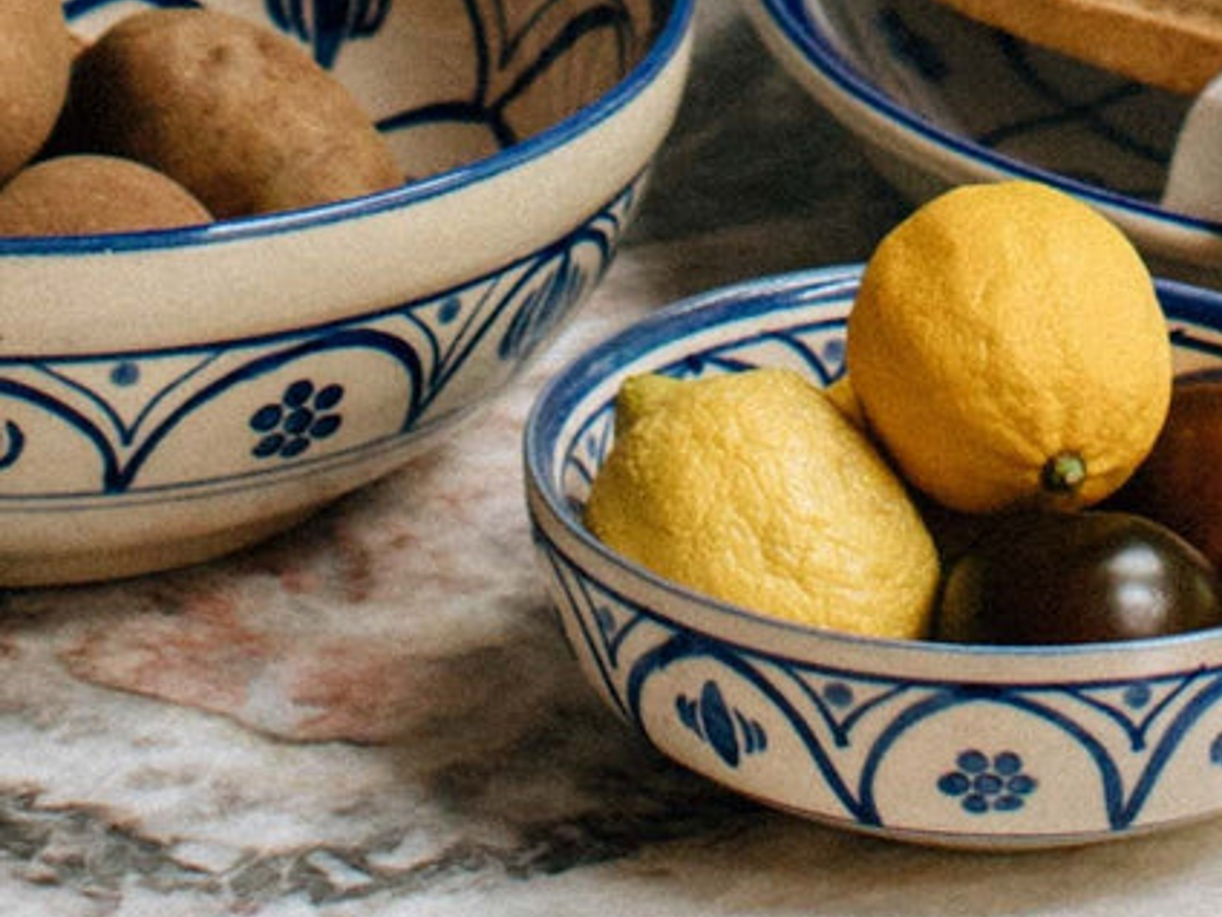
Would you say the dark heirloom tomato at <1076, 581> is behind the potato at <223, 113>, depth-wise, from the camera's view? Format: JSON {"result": false}
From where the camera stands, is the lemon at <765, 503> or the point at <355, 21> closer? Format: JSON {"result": "lemon at <765, 503>"}
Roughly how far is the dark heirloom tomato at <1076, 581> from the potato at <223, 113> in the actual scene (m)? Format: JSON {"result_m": 0.229}
